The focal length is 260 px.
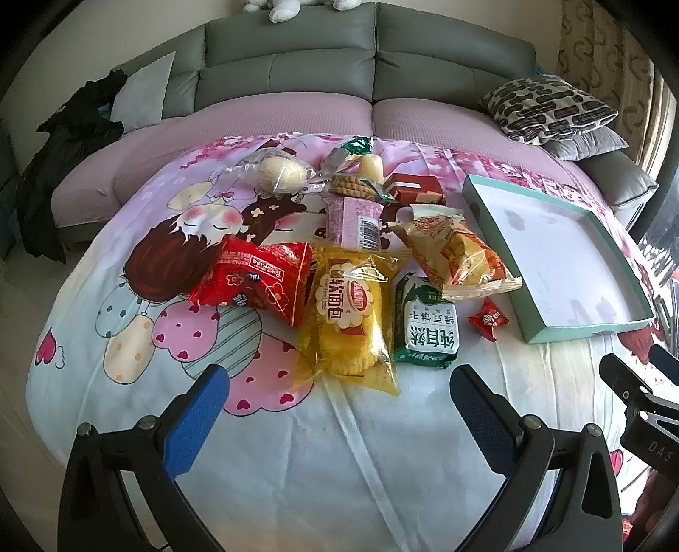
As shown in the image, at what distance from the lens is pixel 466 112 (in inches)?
24.67

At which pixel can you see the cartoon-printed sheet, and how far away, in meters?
[127,323], 0.176 meters

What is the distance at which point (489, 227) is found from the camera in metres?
0.241

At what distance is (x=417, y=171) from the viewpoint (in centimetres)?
34.1

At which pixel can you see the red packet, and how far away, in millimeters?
(259,280), 176 millimeters

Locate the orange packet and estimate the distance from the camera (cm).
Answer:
(458, 255), 15.7 cm

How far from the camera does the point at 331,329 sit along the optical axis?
0.149 meters

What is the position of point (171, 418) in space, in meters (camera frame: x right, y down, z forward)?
(-0.054, 0.041, 0.065)

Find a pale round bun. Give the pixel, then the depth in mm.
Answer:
(280, 172), 261 mm

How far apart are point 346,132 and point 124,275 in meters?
0.509

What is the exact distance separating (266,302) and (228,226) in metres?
0.126

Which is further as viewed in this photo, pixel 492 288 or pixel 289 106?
pixel 289 106

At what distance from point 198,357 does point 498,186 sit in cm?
40.3

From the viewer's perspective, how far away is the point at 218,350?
0.175 m

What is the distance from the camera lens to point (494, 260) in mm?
156

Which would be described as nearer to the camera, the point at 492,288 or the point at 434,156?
the point at 492,288

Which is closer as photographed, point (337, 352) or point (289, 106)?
point (337, 352)

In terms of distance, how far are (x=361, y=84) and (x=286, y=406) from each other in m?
1.093

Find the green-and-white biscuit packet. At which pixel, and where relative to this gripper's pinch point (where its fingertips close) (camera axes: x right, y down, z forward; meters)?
(427, 325), offset (0.061, -0.012, 0.039)

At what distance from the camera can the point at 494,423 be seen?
6.8cm

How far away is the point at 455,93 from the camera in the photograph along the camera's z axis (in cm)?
71.7

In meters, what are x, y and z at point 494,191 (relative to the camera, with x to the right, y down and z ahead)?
(0.220, -0.142, 0.301)

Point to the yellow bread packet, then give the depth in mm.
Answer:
[348, 323], 150 mm
